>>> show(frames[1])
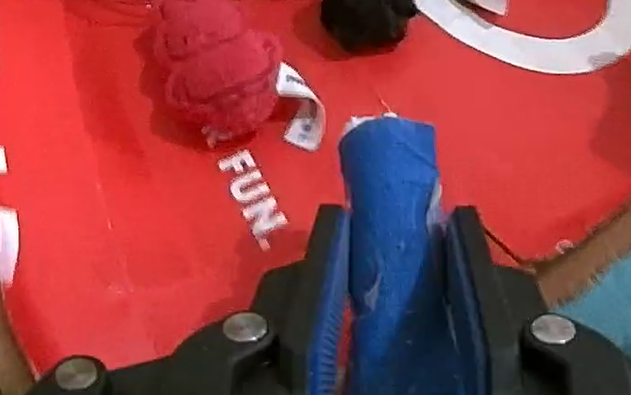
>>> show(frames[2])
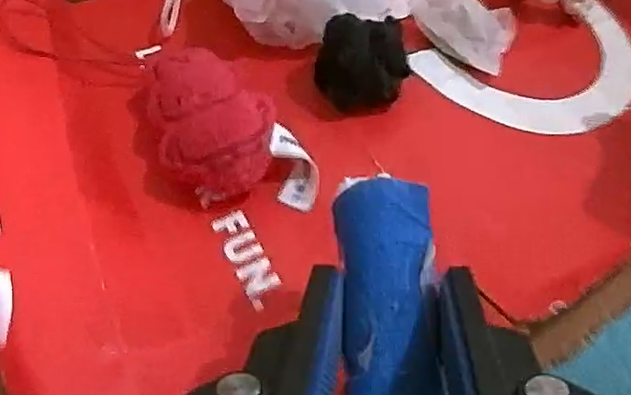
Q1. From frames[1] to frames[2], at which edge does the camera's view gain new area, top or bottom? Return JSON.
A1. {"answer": "top"}

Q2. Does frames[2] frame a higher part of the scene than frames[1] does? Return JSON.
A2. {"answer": "yes"}

